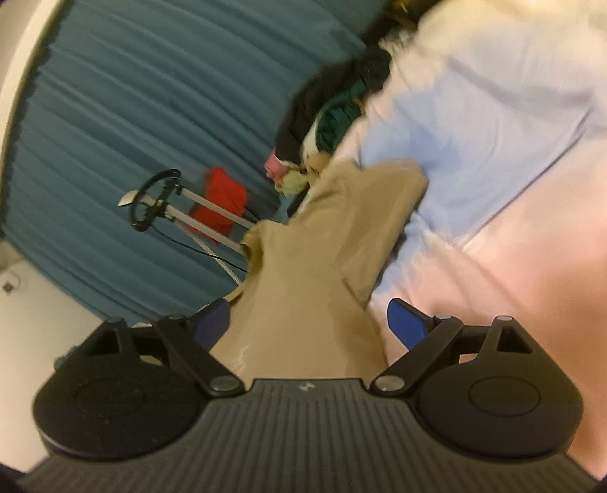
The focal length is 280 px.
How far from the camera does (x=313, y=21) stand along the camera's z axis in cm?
111.2

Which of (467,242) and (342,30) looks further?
(342,30)

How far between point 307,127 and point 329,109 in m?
0.109

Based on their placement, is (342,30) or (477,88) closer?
(477,88)

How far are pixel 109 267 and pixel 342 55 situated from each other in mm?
1923

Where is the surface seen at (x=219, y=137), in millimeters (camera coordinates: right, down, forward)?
(-463, -512, 1345)

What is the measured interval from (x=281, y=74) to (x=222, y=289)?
1.305m

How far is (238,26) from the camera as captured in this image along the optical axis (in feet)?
3.639

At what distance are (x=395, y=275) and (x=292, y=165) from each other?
0.966 m

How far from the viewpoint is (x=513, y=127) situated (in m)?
0.175

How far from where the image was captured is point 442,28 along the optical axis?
289 millimetres

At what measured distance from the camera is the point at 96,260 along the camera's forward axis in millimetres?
1526

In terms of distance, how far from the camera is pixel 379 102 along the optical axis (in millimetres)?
383

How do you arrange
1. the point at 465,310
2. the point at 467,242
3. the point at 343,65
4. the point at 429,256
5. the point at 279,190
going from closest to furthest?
the point at 465,310
the point at 467,242
the point at 429,256
the point at 343,65
the point at 279,190

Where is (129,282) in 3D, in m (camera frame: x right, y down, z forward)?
(-1.227, 0.312, 1.627)

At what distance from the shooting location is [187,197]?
45.96 inches

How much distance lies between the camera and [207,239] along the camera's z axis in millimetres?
1180

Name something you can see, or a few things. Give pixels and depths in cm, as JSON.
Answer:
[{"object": "rumpled duvet", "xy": [493, 159], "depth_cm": 18.5}]
